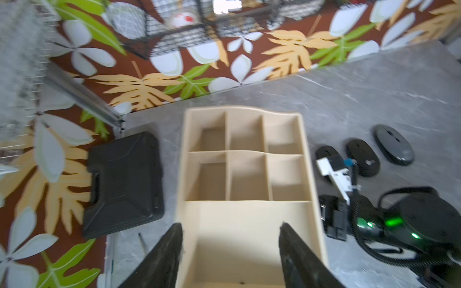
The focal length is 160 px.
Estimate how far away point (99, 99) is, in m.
0.514
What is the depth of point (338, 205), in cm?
28.8
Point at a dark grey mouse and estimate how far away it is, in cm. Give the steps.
Location: (396, 148)
Opposite edges: (384, 154), (402, 136)
Apparent size = √((402 − 384)² + (154 − 136)²) = 25 px
Real size ≈ 6.3 cm
Distance from the camera = focal length × real size ÷ apparent size = 160 × 6.3 ÷ 25 = 40.3 cm
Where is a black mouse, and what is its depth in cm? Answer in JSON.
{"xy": [359, 151], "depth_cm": 42.5}
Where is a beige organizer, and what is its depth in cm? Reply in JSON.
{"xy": [257, 157], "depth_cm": 22.7}
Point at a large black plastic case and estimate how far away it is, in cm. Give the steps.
Location: (124, 165)
Opposite edges: (120, 138), (123, 229)
Apparent size = √((123 − 120)² + (229 − 138)²) = 91 px
Real size ≈ 22.8 cm
Distance from the camera = focal length × real size ÷ apparent size = 160 × 22.8 ÷ 91 = 40.1 cm
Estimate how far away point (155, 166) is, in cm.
45.2
